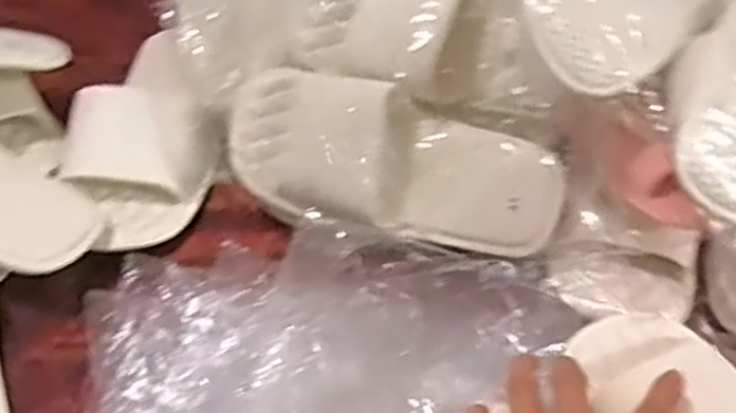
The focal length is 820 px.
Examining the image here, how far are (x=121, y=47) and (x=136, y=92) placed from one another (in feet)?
0.478

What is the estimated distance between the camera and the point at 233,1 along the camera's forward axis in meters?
0.654

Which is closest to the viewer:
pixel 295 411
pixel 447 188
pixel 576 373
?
pixel 576 373

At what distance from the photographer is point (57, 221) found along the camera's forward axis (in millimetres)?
586

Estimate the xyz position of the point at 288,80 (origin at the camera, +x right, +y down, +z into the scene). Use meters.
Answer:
(-0.057, -0.091, 0.594)

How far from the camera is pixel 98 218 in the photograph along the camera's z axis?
0.601m

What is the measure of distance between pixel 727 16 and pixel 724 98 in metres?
0.073

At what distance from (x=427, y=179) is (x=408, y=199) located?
0.063 ft

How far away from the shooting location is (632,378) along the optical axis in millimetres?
514

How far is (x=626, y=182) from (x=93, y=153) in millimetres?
390

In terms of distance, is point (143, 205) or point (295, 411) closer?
point (295, 411)

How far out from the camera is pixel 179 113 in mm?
640

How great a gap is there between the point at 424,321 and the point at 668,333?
16.3 centimetres

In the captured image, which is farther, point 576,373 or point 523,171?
point 523,171

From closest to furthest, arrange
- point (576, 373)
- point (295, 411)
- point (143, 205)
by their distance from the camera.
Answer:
1. point (576, 373)
2. point (295, 411)
3. point (143, 205)

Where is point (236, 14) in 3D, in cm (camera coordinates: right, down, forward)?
(-10.2, -15.0, 64.8)

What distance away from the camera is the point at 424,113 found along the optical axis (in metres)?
0.579

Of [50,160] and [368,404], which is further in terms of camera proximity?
[50,160]

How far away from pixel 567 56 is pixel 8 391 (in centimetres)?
40.9

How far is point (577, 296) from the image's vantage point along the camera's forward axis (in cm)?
56.6

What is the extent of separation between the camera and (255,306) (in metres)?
0.537

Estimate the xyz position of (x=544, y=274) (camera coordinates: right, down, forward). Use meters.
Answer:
(0.124, 0.048, 0.570)

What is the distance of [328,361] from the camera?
1.715ft
